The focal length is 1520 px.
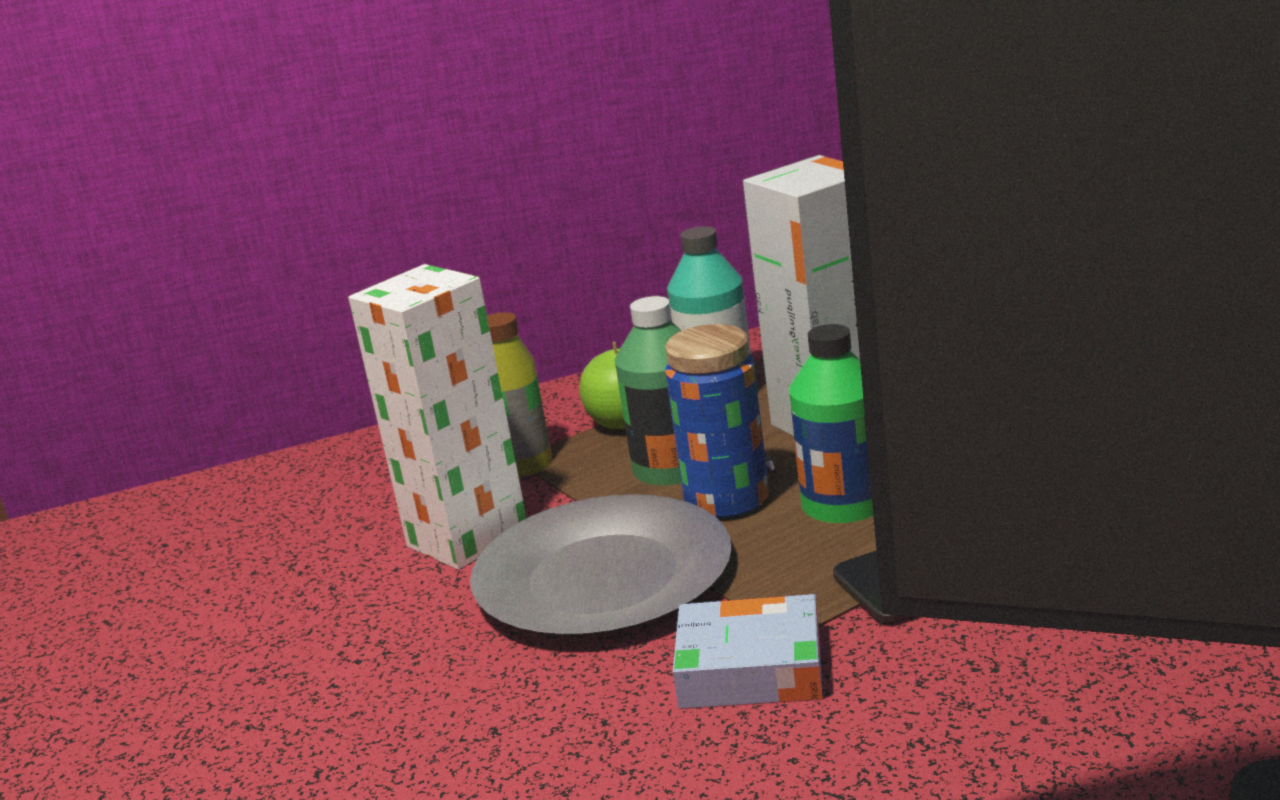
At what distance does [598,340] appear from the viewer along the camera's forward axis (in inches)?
64.21

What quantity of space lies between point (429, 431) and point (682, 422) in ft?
0.60

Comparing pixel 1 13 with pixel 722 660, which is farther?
pixel 1 13

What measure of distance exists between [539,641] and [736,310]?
379 millimetres

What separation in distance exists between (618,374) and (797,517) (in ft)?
0.59

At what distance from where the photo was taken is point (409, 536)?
115.9cm

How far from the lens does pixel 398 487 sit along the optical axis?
1.14 m

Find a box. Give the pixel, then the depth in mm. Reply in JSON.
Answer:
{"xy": [747, 652], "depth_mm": 928}

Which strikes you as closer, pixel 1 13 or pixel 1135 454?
pixel 1135 454

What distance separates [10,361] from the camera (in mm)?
1450

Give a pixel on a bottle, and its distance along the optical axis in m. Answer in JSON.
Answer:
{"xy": [520, 395], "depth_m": 1.217}

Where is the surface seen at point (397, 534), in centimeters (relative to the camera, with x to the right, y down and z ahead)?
(-18.9, 10.5, 118.9)

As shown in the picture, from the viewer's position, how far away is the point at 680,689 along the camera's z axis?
92.7 cm

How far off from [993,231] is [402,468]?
594mm

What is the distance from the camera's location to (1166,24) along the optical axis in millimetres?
582

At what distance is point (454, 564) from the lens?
112.6cm

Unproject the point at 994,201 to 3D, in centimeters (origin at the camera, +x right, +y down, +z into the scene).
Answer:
(14.8, -8.3, 63.6)

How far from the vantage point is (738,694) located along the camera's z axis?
92.5 centimetres

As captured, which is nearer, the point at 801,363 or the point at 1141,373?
the point at 1141,373
